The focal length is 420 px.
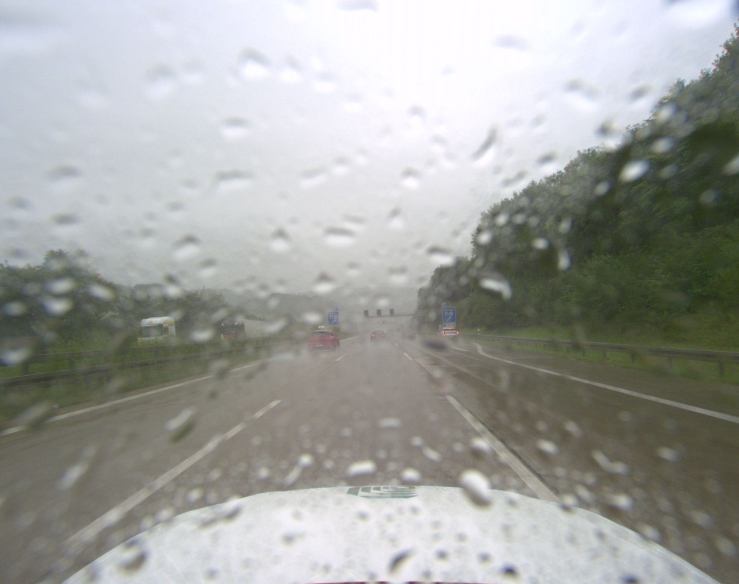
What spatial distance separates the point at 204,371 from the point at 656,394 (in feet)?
48.0

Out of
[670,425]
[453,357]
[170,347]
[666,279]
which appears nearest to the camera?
[670,425]

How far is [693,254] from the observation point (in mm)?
21550

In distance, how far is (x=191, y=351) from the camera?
16.6m

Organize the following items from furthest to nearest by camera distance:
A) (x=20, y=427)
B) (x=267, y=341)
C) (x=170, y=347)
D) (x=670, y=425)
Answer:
(x=267, y=341)
(x=170, y=347)
(x=20, y=427)
(x=670, y=425)

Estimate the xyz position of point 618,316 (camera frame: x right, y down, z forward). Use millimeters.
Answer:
(14908, 1510, 24680)

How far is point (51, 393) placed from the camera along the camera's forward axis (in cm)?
905

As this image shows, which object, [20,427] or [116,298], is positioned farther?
[116,298]

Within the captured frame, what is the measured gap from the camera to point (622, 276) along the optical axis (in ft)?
81.6

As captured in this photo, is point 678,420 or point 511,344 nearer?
point 678,420

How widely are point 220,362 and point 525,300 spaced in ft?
114

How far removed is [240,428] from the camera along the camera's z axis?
6.48 m

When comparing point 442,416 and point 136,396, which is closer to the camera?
point 442,416

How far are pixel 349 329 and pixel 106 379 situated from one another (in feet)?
220

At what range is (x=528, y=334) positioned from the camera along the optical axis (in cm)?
3803

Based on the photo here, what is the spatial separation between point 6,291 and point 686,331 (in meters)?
47.4

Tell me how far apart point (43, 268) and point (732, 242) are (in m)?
56.3

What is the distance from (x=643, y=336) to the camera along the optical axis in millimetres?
22104

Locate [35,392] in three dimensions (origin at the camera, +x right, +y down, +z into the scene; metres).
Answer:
(-7.05, 2.11, 8.80)

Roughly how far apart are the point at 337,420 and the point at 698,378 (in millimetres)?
10013

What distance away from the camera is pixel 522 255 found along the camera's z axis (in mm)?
55341

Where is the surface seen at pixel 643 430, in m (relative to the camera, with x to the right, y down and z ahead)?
(3.80, 1.90, 5.60)

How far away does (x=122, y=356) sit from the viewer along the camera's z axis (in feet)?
41.5
